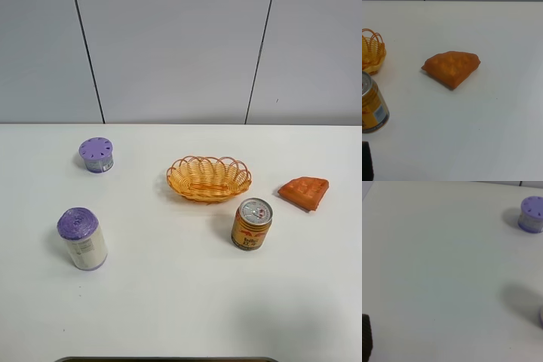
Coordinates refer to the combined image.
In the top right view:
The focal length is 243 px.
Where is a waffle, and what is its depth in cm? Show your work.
Pixel: (452, 67)
Edges: (435, 79), (464, 52)
Size in the image = √((464 − 435)² + (79 − 52)²) = 40 px
Actual size ≈ 8.0 cm
Depth = focal length × actual size ÷ size in the image = 243 × 8.0 ÷ 40 = 48.6 cm
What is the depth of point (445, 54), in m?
0.488
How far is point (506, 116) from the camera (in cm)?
44.2
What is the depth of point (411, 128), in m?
0.422
